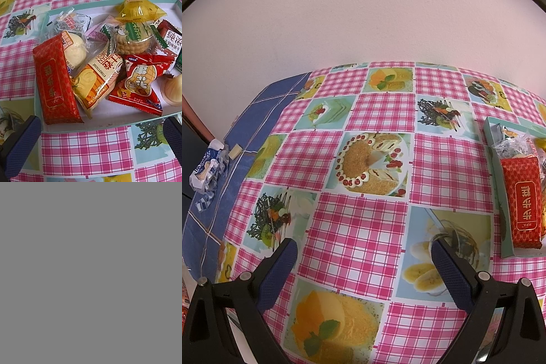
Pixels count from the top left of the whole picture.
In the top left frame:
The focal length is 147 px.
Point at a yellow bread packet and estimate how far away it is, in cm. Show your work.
Location: (96, 85)
Edge pixels: (78, 100), (116, 54)
Span in the image = sqrt((116 - 78)^2 + (100 - 54)^2) = 60 px
Real span: about 7.7 cm
Depth = focal length * real span / span in the image = 147 * 7.7 / 60 = 18.9 cm
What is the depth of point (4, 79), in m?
0.235
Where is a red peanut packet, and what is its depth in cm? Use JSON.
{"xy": [140, 83], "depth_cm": 16.2}
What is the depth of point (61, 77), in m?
0.173
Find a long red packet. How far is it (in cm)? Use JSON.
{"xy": [55, 82], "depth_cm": 17.6}
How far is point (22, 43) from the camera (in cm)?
27.0
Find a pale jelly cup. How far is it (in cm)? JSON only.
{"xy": [177, 88], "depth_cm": 17.6}
